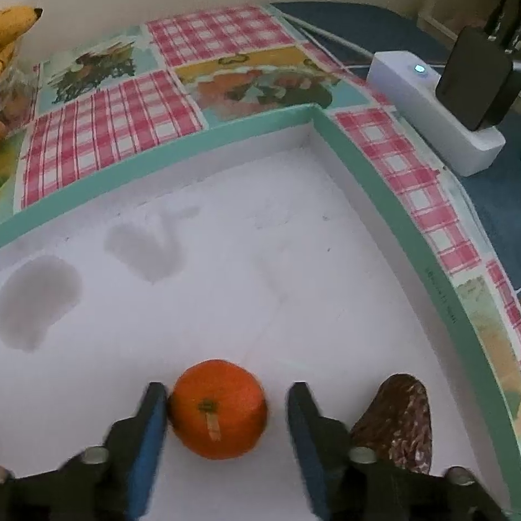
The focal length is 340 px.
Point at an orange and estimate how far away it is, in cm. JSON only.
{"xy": [215, 405], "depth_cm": 10.3}
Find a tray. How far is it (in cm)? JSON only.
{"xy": [255, 252], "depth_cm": 15.1}
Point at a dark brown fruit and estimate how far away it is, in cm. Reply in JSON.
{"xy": [393, 427], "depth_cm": 9.9}
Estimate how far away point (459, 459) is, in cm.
11.4
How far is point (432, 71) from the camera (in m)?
0.173
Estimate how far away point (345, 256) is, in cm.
14.8
